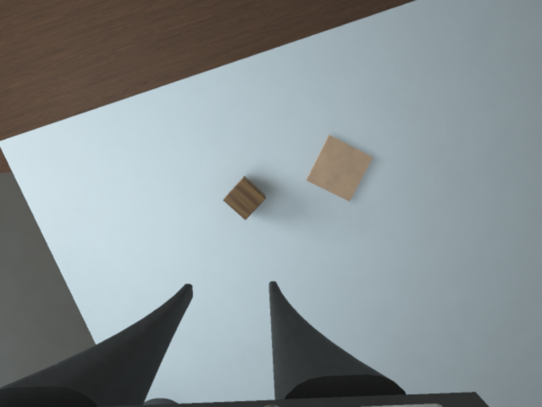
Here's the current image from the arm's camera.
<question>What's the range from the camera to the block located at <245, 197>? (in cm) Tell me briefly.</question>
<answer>Depth: 39.7 cm.</answer>
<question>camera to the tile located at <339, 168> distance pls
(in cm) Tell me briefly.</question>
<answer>Maybe 43.2 cm.</answer>
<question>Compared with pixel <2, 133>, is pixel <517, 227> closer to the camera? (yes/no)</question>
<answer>yes</answer>
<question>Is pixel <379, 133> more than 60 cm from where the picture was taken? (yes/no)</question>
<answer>no</answer>
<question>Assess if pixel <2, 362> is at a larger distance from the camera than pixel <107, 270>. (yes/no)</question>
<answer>yes</answer>
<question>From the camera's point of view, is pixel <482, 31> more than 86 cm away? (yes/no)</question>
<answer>no</answer>
